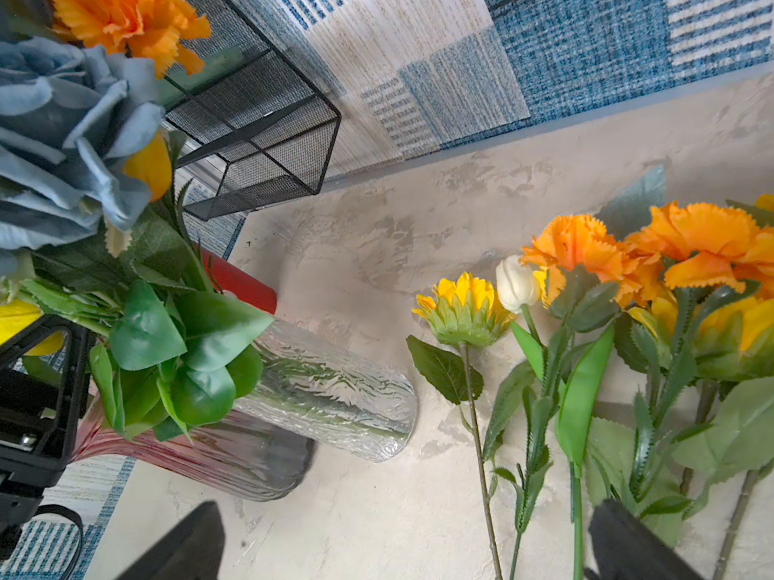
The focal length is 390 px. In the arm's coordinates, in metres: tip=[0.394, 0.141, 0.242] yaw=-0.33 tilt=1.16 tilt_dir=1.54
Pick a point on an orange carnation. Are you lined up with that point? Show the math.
Orange carnation: at (725, 249)
Spot straight below the gripper: (607, 571)
Gap right in the picture ≈ 0.107 m
Gap up in the picture ≈ 0.119 m
Picture right, in the arm's axes = (cos(yaw), sin(yaw)) = (cos(-0.33), sin(-0.33)) = (0.946, -0.324)
Picture up, in the arm's axes = (-sin(yaw), cos(yaw)) = (0.324, 0.946)
Move = gap right × picture right + gap up × picture up = 0.107 × (0.946, -0.324) + 0.119 × (0.324, 0.946) = (0.140, 0.078) m
Target = tip + move = (0.394, 0.141) + (0.140, 0.078) = (0.534, 0.219) m
Distance to move = √(0.140² + 0.078²) = 0.160 m
Lined up (within 0.02 m)? 0.160 ≥ 0.02, so no
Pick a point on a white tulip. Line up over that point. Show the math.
White tulip: at (516, 283)
Spot straight below the gripper: (607, 571)
Gap right in the picture ≈ -0.010 m
Gap up in the picture ≈ 0.181 m
Picture right, in the arm's axes = (cos(yaw), sin(yaw)) = (cos(-0.33), sin(-0.33)) = (0.946, -0.324)
Picture up, in the arm's axes = (-sin(yaw), cos(yaw)) = (0.324, 0.946)
Move = gap right × picture right + gap up × picture up = -0.010 × (0.946, -0.324) + 0.181 × (0.324, 0.946) = (0.049, 0.174) m
Target = tip + move = (0.394, 0.141) + (0.049, 0.174) = (0.443, 0.315) m
Distance to move = √(0.049² + 0.174²) = 0.181 m
Lined up before moving (within 0.02 m)? 0.181 ≥ 0.02, so no
